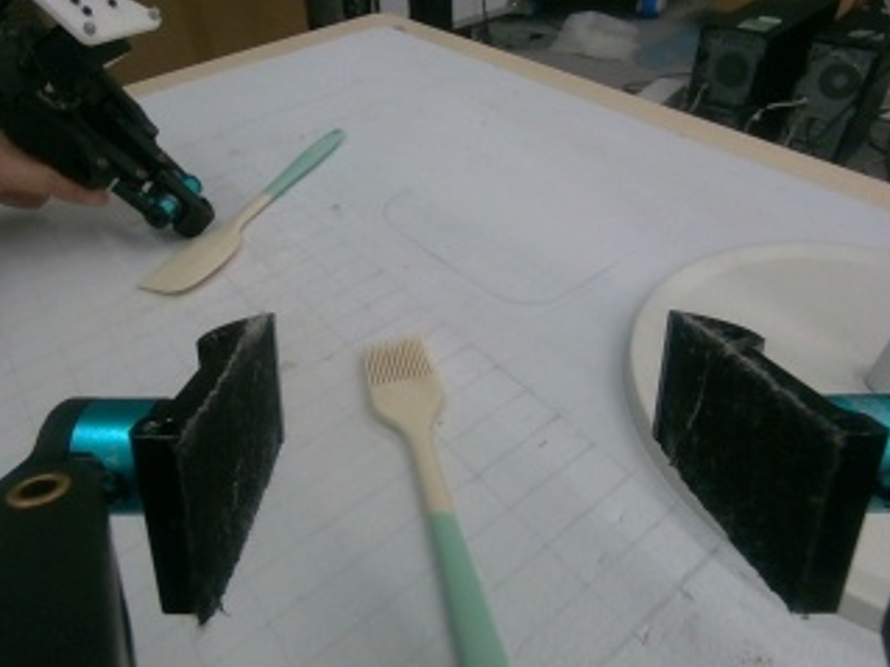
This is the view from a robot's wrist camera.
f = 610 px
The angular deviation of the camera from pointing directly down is 47°.
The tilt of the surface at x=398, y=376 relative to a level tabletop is 5°.
